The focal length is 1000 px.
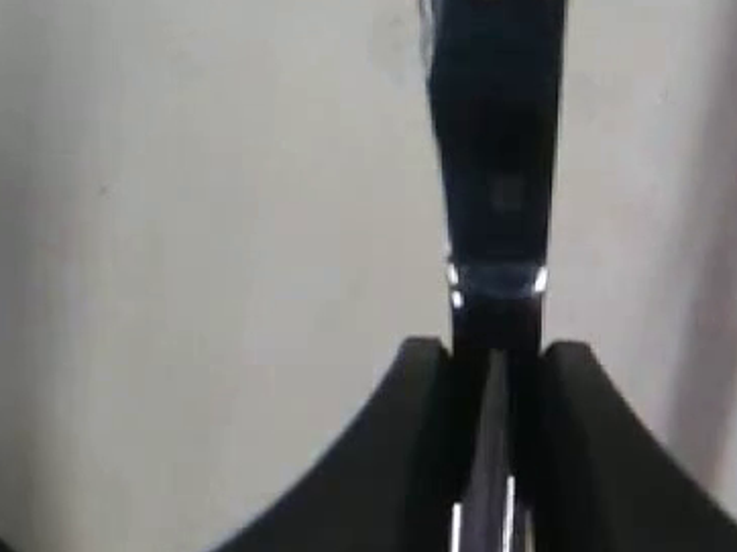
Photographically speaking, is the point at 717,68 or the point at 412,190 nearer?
the point at 717,68

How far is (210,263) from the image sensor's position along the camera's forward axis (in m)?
0.227

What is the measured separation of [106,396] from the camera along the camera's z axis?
261 millimetres

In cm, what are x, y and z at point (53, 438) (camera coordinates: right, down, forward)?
(-8.1, 4.1, 27.9)

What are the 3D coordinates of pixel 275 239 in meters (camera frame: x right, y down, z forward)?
(-0.019, -0.008, 0.212)

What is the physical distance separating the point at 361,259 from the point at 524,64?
4.02 inches

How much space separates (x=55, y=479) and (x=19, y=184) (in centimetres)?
7.8

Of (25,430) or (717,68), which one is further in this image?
(25,430)

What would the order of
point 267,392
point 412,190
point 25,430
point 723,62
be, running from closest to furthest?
point 723,62
point 412,190
point 267,392
point 25,430

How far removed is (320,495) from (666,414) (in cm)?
9.4

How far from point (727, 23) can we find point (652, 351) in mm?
54

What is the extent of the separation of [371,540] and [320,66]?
13.3cm

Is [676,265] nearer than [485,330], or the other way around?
[485,330]

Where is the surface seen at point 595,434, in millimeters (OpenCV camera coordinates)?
(21, 15, 93)

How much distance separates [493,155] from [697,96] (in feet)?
0.192

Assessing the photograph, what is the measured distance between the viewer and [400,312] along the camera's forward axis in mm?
194

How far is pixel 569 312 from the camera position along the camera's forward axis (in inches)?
6.69

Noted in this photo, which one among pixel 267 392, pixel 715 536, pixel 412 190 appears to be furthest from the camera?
pixel 267 392

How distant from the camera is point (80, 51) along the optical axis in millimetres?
241

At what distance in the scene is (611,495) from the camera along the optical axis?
8.3cm

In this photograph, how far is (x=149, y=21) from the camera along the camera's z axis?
0.224 metres

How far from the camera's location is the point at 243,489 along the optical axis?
0.234 metres

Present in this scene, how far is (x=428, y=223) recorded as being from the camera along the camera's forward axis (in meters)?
0.185
